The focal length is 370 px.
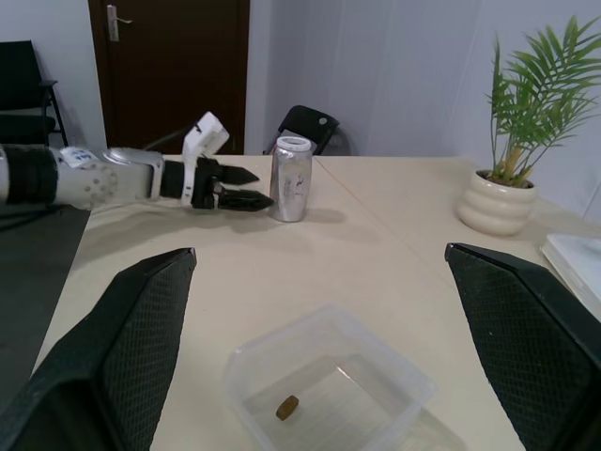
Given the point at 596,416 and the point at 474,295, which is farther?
the point at 474,295

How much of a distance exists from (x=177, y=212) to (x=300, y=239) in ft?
0.56

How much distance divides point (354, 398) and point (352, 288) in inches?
5.33

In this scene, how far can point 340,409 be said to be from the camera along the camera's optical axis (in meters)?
0.26

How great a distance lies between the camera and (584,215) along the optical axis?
2.221 feet

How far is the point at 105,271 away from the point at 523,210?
0.55m

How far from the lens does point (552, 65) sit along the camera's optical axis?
490mm

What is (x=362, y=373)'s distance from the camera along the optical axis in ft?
0.95

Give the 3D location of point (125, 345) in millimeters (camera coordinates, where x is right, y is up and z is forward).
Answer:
(-29, -21, 62)

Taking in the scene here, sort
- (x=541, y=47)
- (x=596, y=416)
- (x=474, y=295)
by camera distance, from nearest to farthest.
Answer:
1. (x=596, y=416)
2. (x=474, y=295)
3. (x=541, y=47)

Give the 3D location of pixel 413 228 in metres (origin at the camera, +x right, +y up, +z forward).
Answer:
(0.173, -0.011, 0.541)

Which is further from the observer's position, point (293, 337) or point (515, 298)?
point (293, 337)

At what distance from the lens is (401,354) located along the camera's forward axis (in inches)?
12.37

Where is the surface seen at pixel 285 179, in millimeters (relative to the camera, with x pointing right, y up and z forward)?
(-13, 54, 487)

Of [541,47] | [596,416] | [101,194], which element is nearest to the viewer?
[596,416]

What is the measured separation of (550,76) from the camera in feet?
1.55

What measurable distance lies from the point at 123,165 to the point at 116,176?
0.01 meters

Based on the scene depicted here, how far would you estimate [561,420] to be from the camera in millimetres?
60

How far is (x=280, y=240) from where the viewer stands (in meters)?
0.47

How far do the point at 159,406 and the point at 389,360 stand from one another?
0.25 meters

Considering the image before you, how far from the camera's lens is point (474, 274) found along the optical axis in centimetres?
8.7

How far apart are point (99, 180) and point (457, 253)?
0.37 meters

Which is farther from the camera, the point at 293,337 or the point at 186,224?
the point at 186,224
